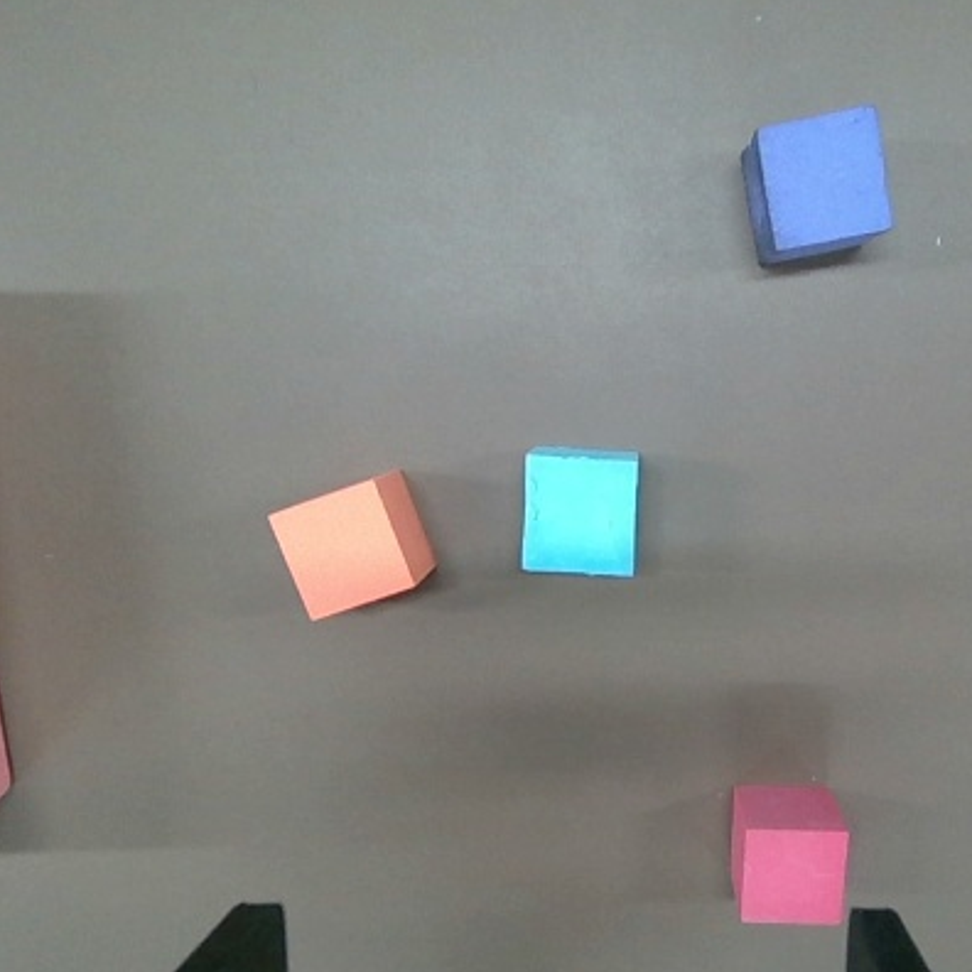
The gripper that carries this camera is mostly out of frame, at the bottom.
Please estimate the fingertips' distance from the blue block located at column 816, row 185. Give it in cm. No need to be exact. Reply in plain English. Distance from the claw tips to the blue block located at column 816, row 185 is estimated at 40 cm.
